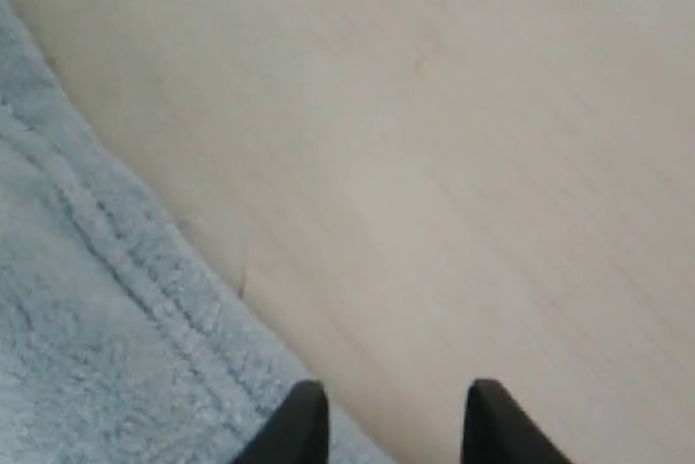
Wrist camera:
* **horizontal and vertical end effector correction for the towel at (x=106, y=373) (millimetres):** left by 54, up by 2
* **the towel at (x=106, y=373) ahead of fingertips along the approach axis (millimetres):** 16
